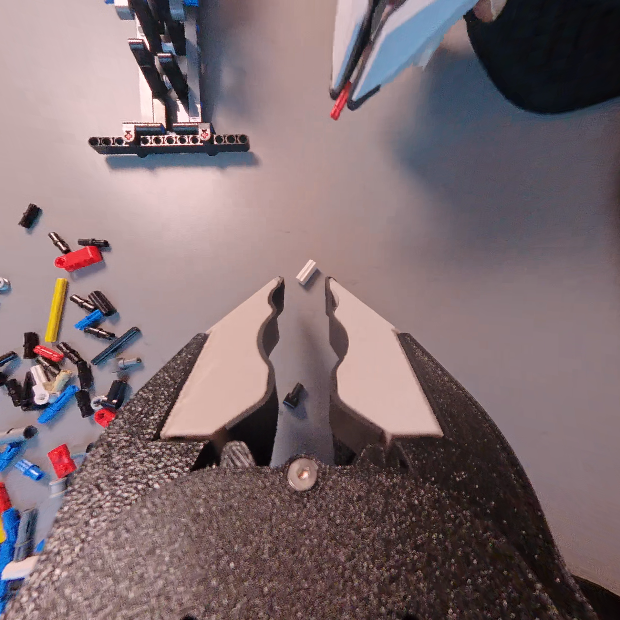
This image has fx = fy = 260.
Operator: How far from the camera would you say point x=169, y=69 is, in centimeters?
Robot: ~16.3 centimeters
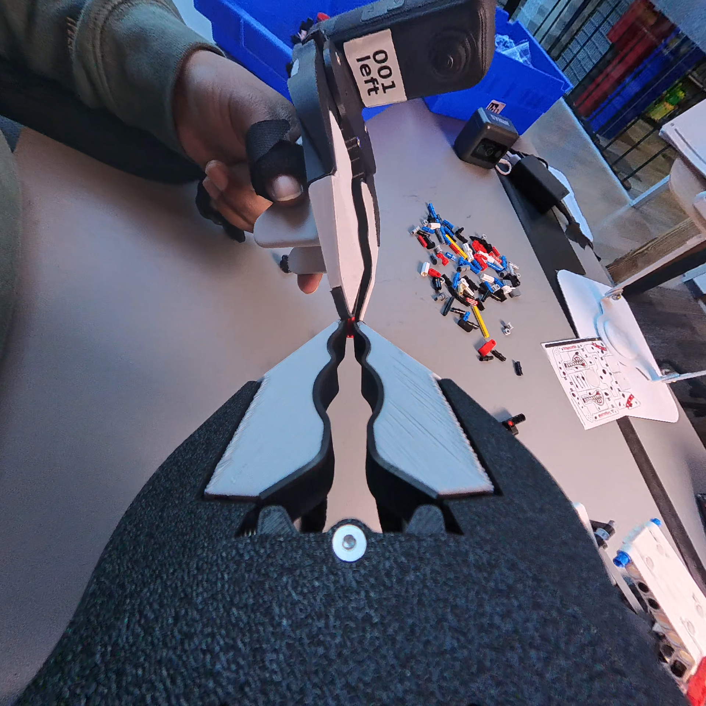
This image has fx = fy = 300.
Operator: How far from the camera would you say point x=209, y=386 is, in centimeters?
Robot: ~20.2 centimeters
